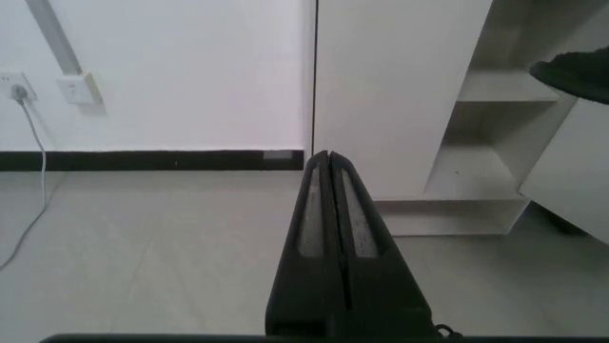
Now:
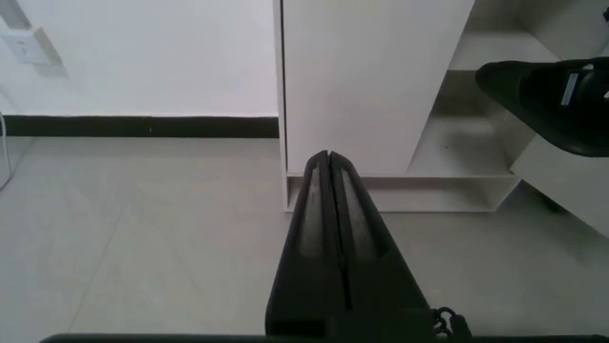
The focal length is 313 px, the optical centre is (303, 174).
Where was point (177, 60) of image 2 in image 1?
[208, 99]
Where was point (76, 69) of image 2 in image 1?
[116, 108]
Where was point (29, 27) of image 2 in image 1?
[80, 72]
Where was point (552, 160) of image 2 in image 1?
[557, 180]
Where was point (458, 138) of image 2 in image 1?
[467, 165]
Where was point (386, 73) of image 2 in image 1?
[405, 104]
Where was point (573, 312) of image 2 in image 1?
[597, 331]
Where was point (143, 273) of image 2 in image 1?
[173, 298]
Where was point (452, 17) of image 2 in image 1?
[460, 56]
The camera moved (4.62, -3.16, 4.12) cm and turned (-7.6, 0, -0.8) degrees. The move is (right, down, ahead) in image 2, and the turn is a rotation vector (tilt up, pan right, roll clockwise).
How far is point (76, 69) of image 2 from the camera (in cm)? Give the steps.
Same point in image 1: (116, 108)
Lens distortion: small
Without the rotation = (116, 108) rotated by (7.6, 0, 0.8) degrees = (110, 60)
Disparity in x = 110 - 76 = 34 px
Pixels from centre = 110 - 303 = -193 px
Depth = (focal length * move right - pixels from centre * move ahead) / disparity = (313 * 4.62 - (-193) * 4.12) / 34 = (1446.06 - (-795.16)) / 34 = 2241.22 / 34 = 65.9 cm
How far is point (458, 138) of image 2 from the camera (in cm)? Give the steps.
Same point in image 1: (467, 165)
Lens distortion: small
Without the rotation = (467, 165) rotated by (7.6, 0, 0.8) degrees = (469, 125)
Disparity in y = 125 - 138 = -13 px
Pixels from centre = 125 - 174 = -49 px
Depth = (focal length * move down - pixels from centre * move ahead) / disparity = (313 * (-3.16) - (-49) * 4.12) / (-13) = (-989.08 - (-201.88)) / (-13) = -787.2 / (-13) = 60.6 cm
